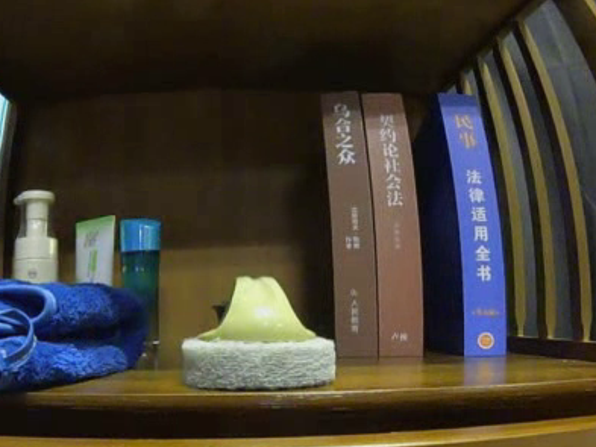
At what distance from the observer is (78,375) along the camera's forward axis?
213 millimetres

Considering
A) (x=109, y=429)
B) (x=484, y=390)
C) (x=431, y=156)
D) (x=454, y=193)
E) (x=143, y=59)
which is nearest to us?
(x=109, y=429)

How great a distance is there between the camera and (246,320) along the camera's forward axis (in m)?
0.21

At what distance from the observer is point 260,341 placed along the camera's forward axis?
206 mm

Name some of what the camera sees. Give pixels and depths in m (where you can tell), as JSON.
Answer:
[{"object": "green-topped scrub sponge", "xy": [258, 341], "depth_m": 0.206}, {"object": "wooden countertop", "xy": [464, 379]}, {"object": "pump bottle", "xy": [35, 240], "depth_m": 0.422}]

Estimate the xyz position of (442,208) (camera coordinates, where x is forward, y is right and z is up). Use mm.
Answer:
(434, 127, 21)

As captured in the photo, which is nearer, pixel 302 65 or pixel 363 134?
pixel 363 134

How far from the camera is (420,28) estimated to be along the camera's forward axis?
46.9cm

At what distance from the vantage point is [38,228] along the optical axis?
0.43 meters

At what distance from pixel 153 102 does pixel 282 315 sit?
1.520ft

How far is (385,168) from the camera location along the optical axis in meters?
0.42

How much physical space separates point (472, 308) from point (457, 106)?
20.8 centimetres

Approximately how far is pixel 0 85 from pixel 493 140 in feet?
1.77

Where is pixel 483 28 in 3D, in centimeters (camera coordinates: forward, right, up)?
(45.3, 19.1, 24.8)

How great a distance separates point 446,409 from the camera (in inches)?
7.56

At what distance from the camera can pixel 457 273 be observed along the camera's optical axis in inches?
15.85

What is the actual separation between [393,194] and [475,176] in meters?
0.08

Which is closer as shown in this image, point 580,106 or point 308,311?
point 308,311
